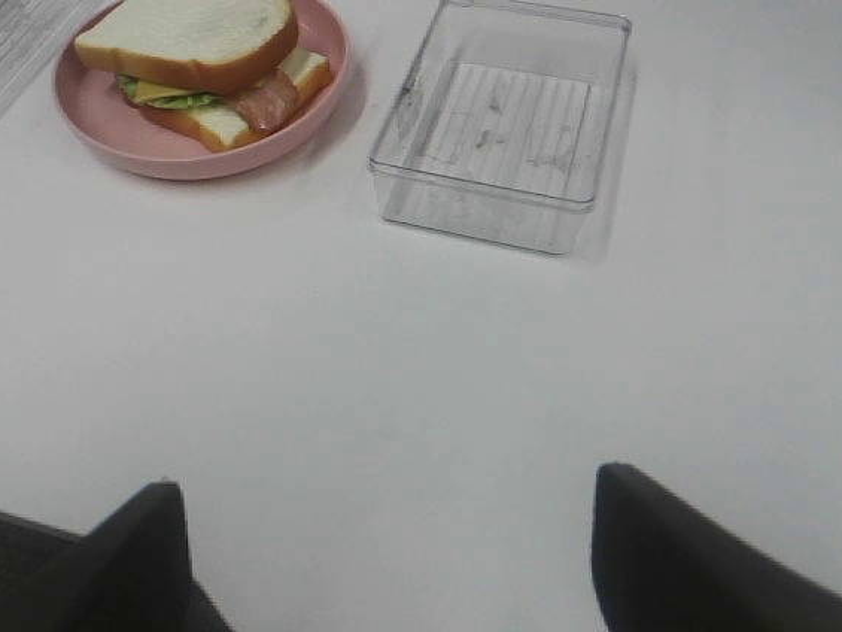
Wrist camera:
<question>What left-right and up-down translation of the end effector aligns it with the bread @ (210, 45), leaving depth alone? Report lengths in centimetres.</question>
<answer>10 cm left / 7 cm up.</answer>
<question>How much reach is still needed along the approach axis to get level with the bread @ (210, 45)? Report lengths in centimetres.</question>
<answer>About 41 cm.</answer>
